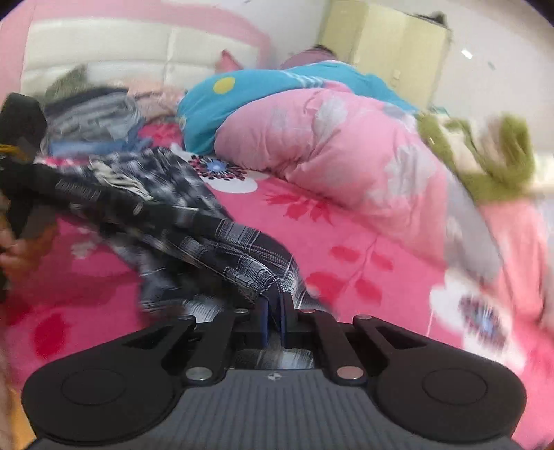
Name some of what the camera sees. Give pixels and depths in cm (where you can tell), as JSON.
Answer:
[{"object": "white headboard", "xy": [139, 52], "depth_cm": 75.0}, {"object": "plaid trousers", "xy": [194, 235]}]

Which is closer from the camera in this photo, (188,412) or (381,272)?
(188,412)

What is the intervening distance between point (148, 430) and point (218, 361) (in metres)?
0.03

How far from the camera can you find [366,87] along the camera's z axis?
32.70 inches

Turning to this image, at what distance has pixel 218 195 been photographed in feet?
1.52

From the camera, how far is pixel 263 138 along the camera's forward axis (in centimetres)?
50.6

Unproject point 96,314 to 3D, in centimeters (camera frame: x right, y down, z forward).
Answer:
(-17.3, 7.6, 19.9)

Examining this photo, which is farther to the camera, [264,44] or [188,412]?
[264,44]

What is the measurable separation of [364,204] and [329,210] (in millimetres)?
72

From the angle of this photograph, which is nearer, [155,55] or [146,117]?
[146,117]

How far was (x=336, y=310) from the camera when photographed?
0.30m

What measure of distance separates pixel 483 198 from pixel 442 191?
8.7cm

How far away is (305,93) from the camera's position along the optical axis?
0.52 m

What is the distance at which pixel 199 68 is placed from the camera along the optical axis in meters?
1.04

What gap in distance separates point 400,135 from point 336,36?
6.478 ft

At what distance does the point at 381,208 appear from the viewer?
459 millimetres

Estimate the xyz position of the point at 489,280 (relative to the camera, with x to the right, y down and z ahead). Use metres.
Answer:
(0.422, 0.088, 0.377)

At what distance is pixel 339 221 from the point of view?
48.5cm
